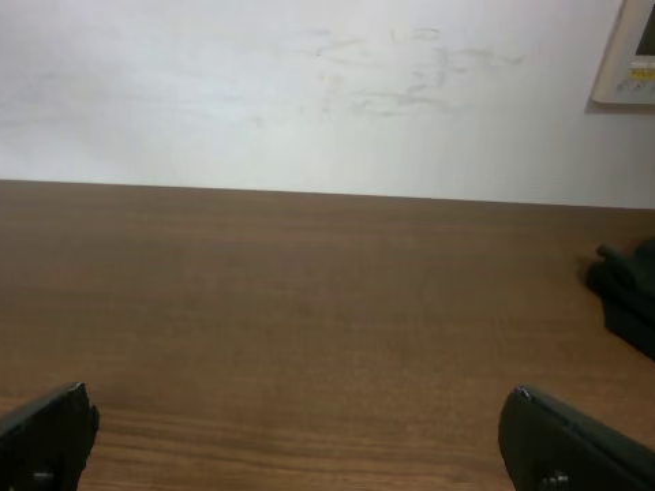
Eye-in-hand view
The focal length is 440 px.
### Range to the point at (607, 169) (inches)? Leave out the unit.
24.4

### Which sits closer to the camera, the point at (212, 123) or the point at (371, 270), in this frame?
point at (371, 270)

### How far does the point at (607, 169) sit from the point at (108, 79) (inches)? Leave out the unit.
26.5

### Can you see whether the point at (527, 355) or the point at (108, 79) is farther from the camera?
point at (108, 79)

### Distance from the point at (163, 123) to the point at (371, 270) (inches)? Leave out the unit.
13.6

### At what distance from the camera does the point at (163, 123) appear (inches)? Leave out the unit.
22.7

